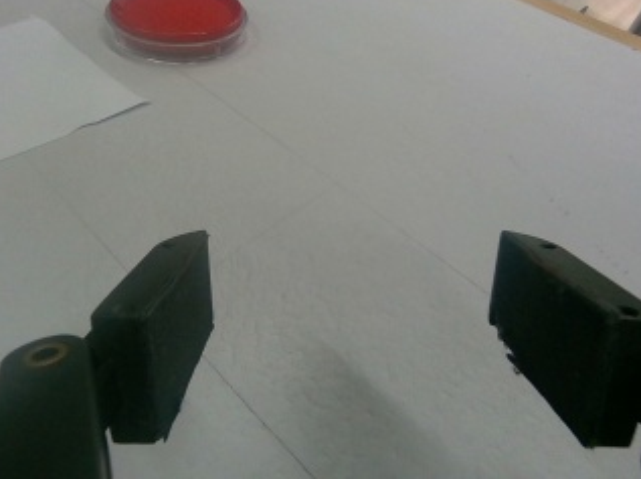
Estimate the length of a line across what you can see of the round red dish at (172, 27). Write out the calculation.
Physical size ≈ 7.1 cm
Opposite edges: (112, 27), (243, 27)
Size in the image = 243 − 112 = 131 px
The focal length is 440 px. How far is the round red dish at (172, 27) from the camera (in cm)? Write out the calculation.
Distance from the camera = focal length × physical size ÷ size in the image = 440 × 7.1 ÷ 131 = 23.8 cm
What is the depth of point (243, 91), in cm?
23.0
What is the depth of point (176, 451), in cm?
11.7
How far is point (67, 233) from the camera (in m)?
0.158
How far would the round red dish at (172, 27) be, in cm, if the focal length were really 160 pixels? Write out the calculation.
Distance from the camera = focal length × physical size ÷ size in the image = 160 × 7.1 ÷ 131 = 8.7 cm
